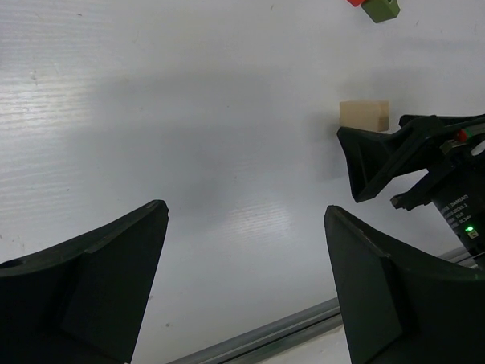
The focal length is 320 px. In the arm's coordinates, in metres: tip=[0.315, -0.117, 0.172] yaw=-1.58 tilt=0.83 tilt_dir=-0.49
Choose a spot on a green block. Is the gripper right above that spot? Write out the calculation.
Green block: pixel (381, 6)
Where the gripper would land: (174, 165)
Gap right in the picture ≈ 0.216 m
Gap up in the picture ≈ 0.162 m
Picture right, in the arm's axes = (cos(yaw), sin(yaw)) = (cos(-1.58), sin(-1.58)) = (-0.009, -1.000)
Picture up, in the arm's axes = (-sin(yaw), cos(yaw)) = (1.000, -0.009)
Move = gap right * picture right + gap up * picture up = 0.216 * (-0.009, -1.000) + 0.162 * (1.000, -0.009) = (0.160, -0.217) m
Target = tip + move = (0.315, -0.117) + (0.160, -0.217) = (0.475, -0.334) m
Length of the move = sqrt(0.160^2 + (-0.217)^2) = 0.270 m
Lined up (within 0.02 m)? 0.270 >= 0.02, so no
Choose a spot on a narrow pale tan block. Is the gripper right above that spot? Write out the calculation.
Narrow pale tan block: pixel (361, 114)
Where the gripper would land: (174, 165)
Gap right in the picture ≈ 0.189 m
Gap up in the picture ≈ 0.048 m
Picture right, in the arm's axes = (cos(yaw), sin(yaw)) = (cos(-1.58), sin(-1.58)) = (-0.009, -1.000)
Picture up, in the arm's axes = (-sin(yaw), cos(yaw)) = (1.000, -0.009)
Move = gap right * picture right + gap up * picture up = 0.189 * (-0.009, -1.000) + 0.048 * (1.000, -0.009) = (0.046, -0.189) m
Target = tip + move = (0.315, -0.117) + (0.046, -0.189) = (0.361, -0.306) m
Length of the move = sqrt(0.046^2 + (-0.189)^2) = 0.195 m
Lined up (within 0.02 m)? 0.195 >= 0.02, so no
